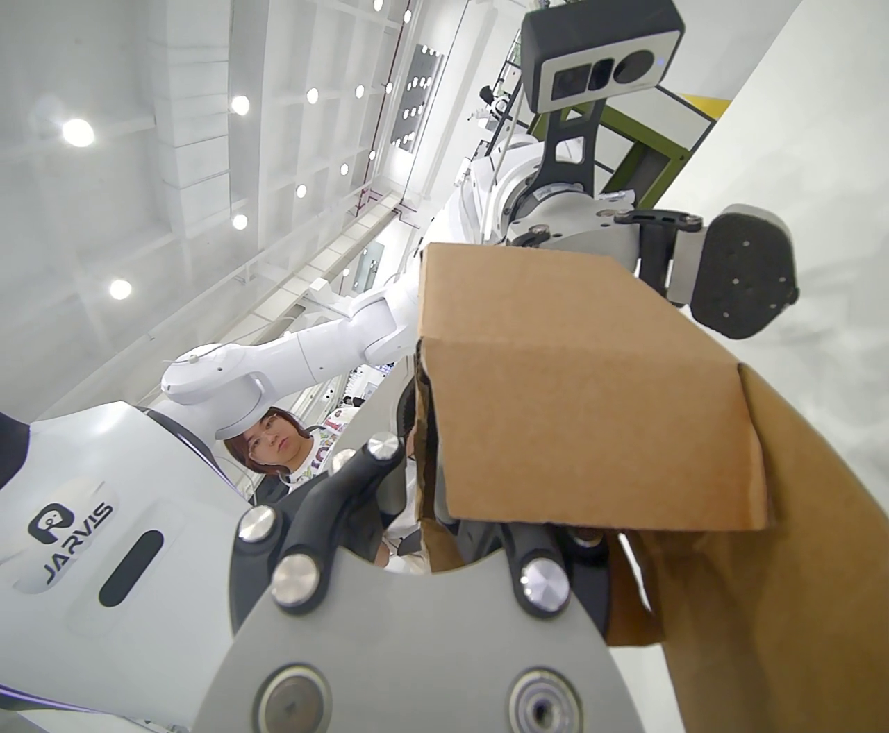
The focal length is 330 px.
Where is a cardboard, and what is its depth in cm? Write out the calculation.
Location: (529, 339)
Edge pixels: (431, 381), (743, 396)
Span in pixels = √((743 - 431)² + (396 - 381)²) = 312 px
Actual span ≈ 6.8 cm
Depth = focal length · actual span / span in pixels = 330 · 6.8 / 312 = 7.2 cm
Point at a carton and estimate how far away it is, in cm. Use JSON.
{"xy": [569, 398], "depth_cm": 7.0}
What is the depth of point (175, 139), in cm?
326.3
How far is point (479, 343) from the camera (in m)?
0.074
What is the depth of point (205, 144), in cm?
359.2
